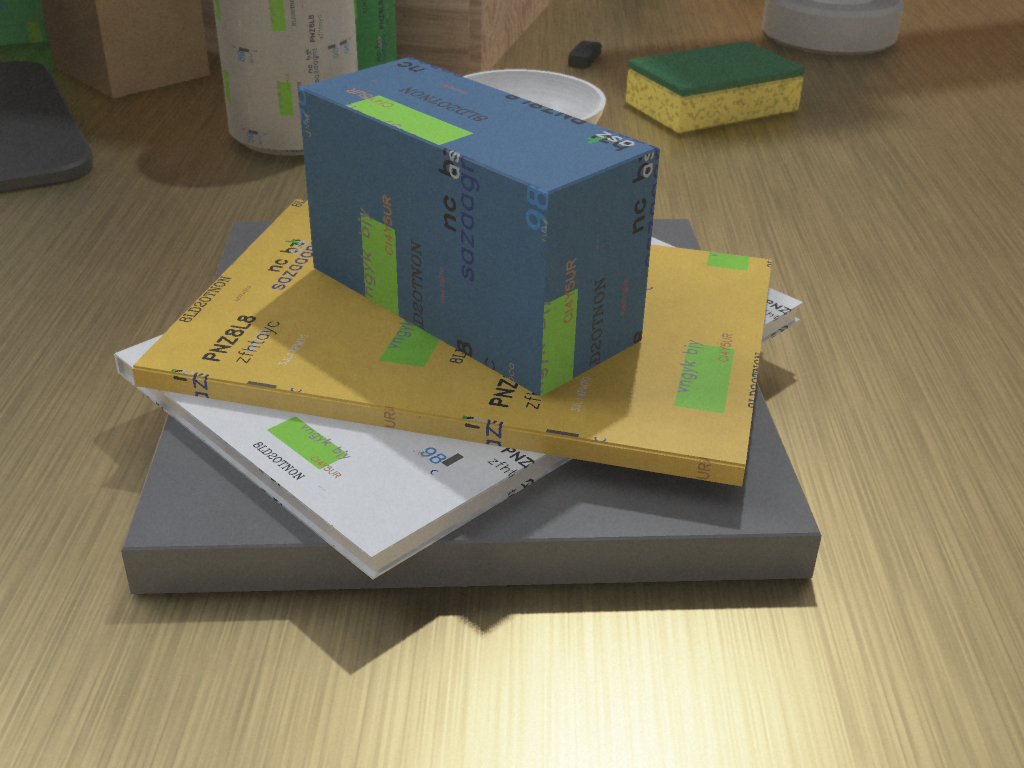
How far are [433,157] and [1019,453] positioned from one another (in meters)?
0.272

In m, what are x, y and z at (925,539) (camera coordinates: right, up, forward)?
(0.156, -0.059, 0.430)

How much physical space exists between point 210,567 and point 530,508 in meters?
0.113

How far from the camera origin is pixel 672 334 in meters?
0.472

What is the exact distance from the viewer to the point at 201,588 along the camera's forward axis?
1.303 ft

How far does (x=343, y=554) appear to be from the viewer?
15.13 inches

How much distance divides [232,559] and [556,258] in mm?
153

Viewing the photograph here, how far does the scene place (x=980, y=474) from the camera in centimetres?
46.4

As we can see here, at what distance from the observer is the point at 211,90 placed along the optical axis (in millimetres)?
823

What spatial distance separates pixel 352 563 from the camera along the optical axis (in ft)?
1.295

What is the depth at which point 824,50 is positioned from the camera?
916mm

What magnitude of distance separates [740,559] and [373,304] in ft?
0.622

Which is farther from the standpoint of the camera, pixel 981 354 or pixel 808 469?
pixel 981 354

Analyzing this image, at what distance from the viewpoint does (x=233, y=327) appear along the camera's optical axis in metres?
0.470

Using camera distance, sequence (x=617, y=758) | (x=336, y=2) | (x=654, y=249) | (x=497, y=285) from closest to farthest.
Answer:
(x=617, y=758), (x=497, y=285), (x=654, y=249), (x=336, y=2)

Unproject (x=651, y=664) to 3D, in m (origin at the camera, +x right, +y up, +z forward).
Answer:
(0.046, -0.092, 0.376)
